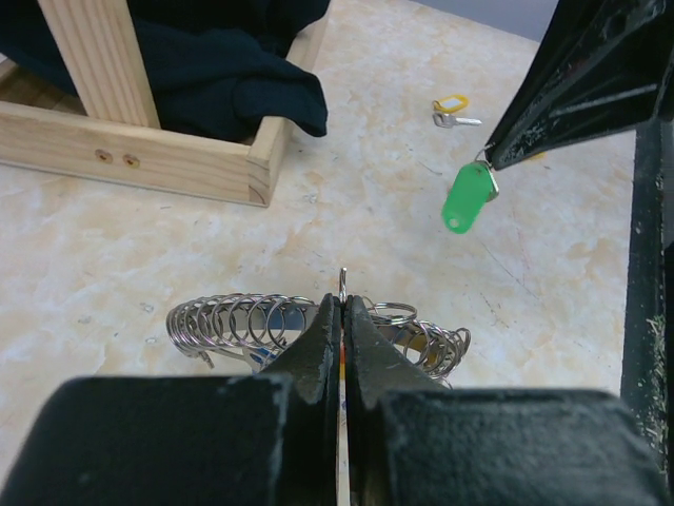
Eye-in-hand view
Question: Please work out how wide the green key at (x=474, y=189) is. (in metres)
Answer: 0.021 metres.

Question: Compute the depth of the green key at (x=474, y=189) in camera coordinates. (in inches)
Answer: 9.1 inches.

